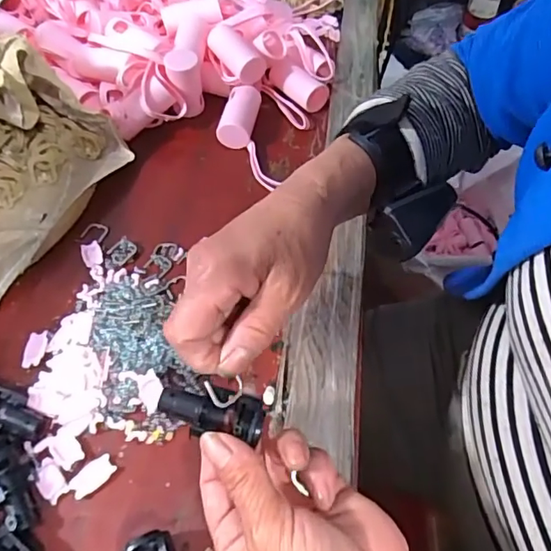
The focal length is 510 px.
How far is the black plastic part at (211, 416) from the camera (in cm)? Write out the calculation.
Endpoints: (158, 401), (264, 424)
Physical size: about 5.5 cm
Size in the image = sqrt((264 - 158)^2 + (424 - 401)^2) = 108 px
Depth = focal length * physical size / size in the image = 510 * 5.5 / 108 = 26.0 cm
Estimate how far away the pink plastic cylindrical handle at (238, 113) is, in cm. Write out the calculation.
Endpoints: (248, 85), (229, 148)
Physical size: about 6.4 cm
Size in the image = sqrt((248 - 229)^2 + (148 - 85)^2) = 66 px
Depth = focal length * physical size / size in the image = 510 * 6.4 / 66 = 49.5 cm
